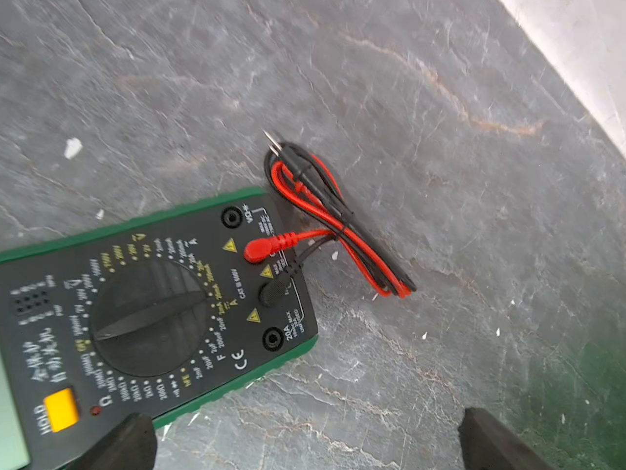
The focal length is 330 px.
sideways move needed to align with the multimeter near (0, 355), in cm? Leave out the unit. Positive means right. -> -11.1
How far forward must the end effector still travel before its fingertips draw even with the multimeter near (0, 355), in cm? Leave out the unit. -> 2.7
